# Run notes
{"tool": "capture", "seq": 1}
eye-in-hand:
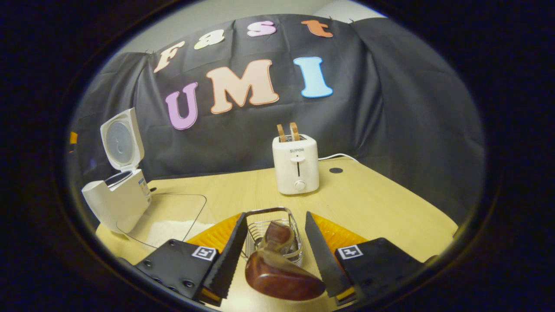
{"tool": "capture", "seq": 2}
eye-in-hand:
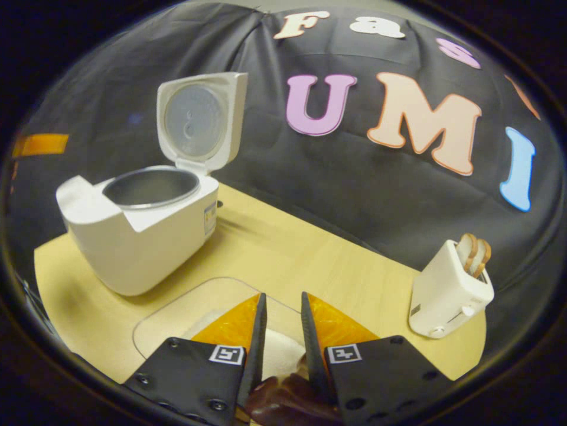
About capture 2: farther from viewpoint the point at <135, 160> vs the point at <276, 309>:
point at <135, 160>
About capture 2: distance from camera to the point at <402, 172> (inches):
19.0
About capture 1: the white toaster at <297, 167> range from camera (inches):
13.5
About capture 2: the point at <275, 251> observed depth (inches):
17.3
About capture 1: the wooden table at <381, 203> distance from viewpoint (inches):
10.3
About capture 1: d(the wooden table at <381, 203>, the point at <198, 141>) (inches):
33.4
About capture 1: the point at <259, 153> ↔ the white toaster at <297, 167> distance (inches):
15.3
